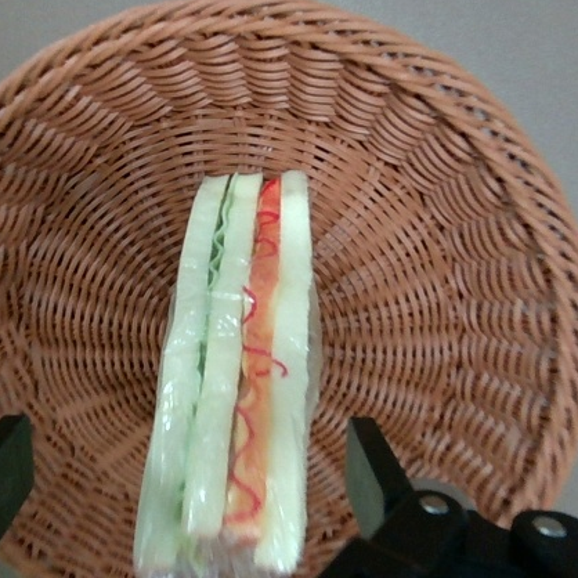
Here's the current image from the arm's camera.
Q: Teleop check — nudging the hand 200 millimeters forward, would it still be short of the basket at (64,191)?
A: No
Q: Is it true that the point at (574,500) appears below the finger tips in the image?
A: Yes.
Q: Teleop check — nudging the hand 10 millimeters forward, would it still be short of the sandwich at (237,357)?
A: Yes
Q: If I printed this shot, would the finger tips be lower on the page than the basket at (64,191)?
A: Yes.
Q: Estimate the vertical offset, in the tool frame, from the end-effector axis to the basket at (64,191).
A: Move 65 millimeters up.
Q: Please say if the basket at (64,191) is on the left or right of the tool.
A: It's left for the basket at (64,191).
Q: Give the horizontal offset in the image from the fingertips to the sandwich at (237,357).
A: 14 millimeters right.
